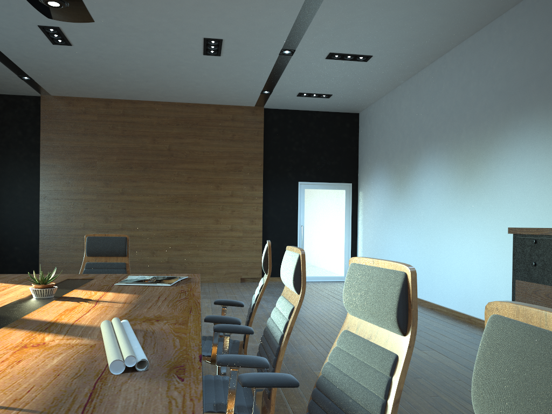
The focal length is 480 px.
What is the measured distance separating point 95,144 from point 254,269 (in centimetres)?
409

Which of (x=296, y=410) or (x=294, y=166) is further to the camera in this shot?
(x=294, y=166)

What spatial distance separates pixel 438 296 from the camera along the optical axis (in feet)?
22.8

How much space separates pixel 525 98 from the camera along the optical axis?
16.9 feet

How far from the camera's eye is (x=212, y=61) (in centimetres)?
729

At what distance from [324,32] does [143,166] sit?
503cm

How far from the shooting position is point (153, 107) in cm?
973

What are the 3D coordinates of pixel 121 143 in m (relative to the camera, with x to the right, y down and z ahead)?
(-3.12, -1.72, 9.64)

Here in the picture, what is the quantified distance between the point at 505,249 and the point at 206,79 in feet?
18.0

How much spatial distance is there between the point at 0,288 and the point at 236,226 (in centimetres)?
705

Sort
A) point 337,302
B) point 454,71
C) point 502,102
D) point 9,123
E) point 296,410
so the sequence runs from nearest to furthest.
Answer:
point 296,410
point 502,102
point 454,71
point 337,302
point 9,123

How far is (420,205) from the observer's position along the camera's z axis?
755cm

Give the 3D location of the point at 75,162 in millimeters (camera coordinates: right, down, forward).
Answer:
(-3983, -1323, 9497)

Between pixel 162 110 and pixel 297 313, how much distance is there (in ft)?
27.8

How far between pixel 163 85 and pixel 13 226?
13.5 feet

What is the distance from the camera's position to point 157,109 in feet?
32.0

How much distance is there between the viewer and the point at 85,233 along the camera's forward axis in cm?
954

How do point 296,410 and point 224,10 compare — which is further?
point 224,10

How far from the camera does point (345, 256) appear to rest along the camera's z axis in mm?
10514

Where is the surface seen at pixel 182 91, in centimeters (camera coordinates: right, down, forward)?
(-176, -259, 899)

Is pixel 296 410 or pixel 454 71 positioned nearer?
pixel 296 410

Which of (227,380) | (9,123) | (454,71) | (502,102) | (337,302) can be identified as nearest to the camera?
(227,380)

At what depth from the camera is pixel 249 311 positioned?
303 cm
